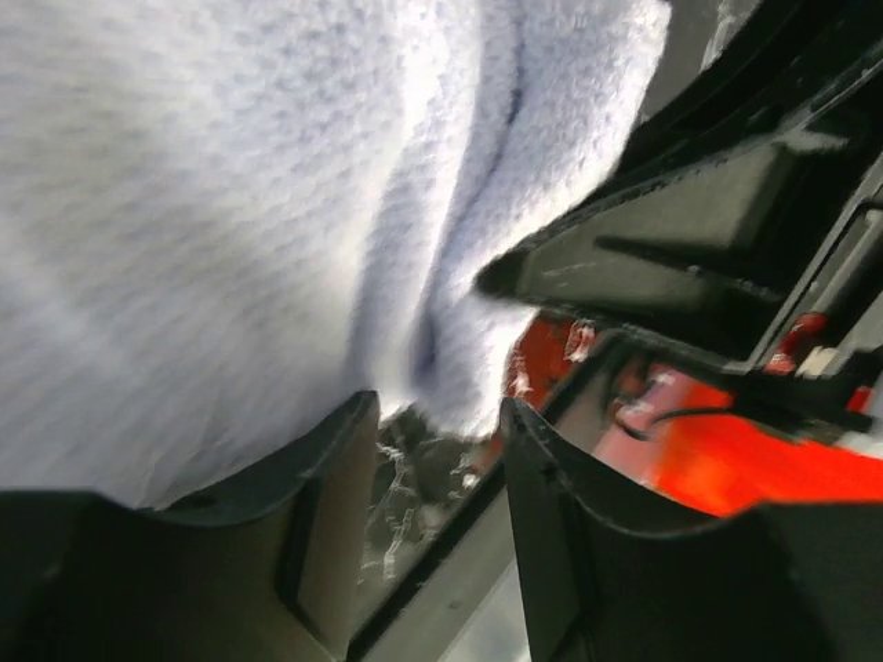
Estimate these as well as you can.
Query: Is the target, the towel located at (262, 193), left or right of where the fingers are?
Result: left
Query: How far is the towel from me, looking through this camera (cm)? Just the number.
Result: 10.0
